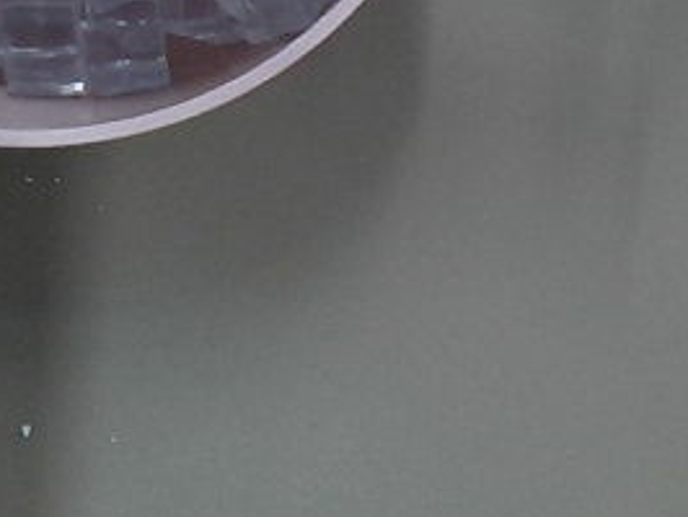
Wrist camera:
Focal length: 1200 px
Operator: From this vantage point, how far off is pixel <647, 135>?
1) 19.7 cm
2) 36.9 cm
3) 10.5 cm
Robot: 2
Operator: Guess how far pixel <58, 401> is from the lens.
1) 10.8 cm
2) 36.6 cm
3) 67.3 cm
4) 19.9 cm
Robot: 2
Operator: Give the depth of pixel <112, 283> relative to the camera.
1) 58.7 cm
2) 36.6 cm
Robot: 2
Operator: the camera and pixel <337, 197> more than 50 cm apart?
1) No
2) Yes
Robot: 1
